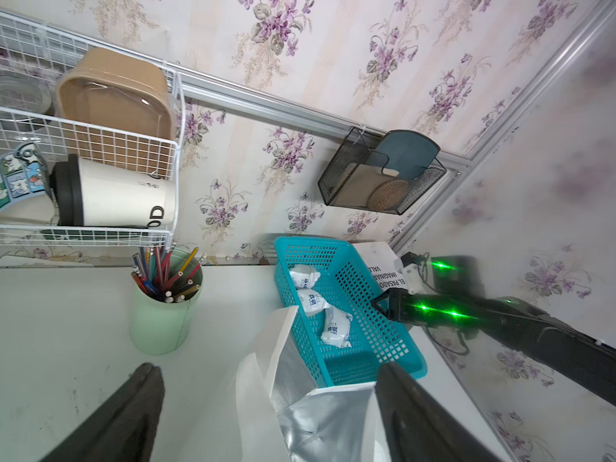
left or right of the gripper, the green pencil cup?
Left
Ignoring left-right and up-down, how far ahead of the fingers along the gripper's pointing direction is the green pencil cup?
Around 22.7cm
